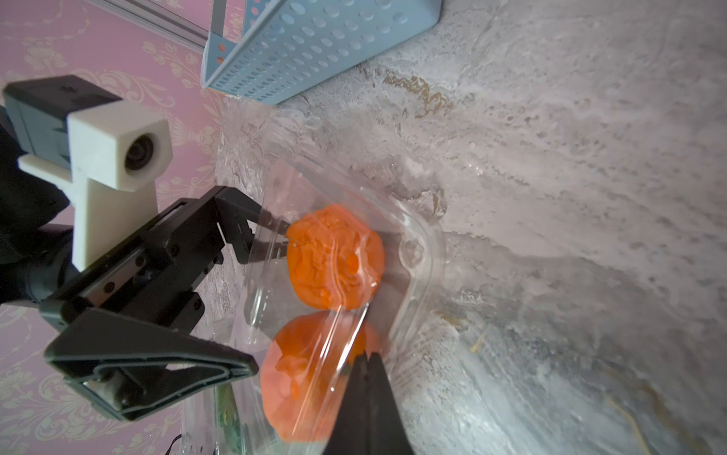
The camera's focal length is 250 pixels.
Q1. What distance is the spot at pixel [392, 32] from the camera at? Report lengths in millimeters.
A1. 174

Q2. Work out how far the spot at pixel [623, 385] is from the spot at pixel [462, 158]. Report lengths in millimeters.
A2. 110

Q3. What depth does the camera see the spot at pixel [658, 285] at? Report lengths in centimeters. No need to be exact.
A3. 9

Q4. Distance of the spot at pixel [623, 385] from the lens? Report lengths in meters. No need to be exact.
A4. 0.09

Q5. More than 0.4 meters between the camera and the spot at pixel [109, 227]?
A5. Nope

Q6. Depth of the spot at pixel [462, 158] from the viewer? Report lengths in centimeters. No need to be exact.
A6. 15

